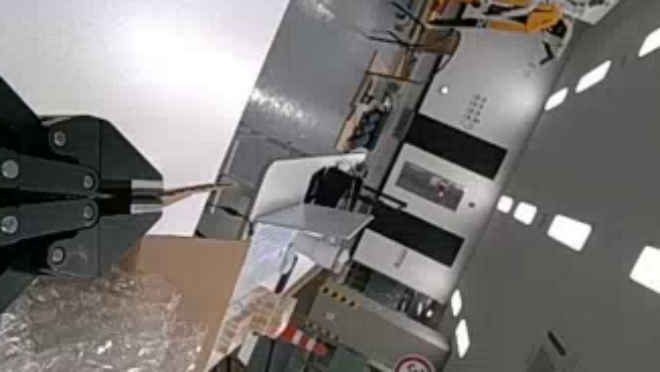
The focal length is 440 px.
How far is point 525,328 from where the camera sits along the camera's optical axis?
16.110 feet

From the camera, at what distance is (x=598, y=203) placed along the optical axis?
4.60 m

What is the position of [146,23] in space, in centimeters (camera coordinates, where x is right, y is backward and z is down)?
(-13.9, -33.6, -12.4)

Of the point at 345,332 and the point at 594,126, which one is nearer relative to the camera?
the point at 594,126

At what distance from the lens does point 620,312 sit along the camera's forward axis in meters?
3.20

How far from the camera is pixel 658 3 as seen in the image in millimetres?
5670

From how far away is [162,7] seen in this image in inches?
13.56

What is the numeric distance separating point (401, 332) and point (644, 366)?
224.40 inches

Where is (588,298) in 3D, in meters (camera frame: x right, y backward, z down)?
(2.304, -3.817, 1.005)

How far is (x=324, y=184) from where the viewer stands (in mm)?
1549

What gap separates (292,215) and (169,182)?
0.70 m

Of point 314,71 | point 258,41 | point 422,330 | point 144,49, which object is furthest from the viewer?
point 422,330

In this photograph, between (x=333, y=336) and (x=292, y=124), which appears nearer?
(x=292, y=124)

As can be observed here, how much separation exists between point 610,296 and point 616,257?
390mm

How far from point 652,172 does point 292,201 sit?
3.83 m

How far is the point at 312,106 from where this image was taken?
11.531 feet

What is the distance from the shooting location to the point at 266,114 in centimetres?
279.3

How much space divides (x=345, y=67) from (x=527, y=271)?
12.853 feet

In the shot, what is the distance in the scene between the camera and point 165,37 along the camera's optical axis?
0.36 m

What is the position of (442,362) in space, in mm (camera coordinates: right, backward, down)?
(2065, -7914, 3264)

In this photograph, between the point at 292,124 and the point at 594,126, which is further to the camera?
the point at 594,126

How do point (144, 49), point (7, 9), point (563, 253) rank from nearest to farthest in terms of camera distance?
point (7, 9) < point (144, 49) < point (563, 253)

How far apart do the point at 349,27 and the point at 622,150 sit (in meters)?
3.34
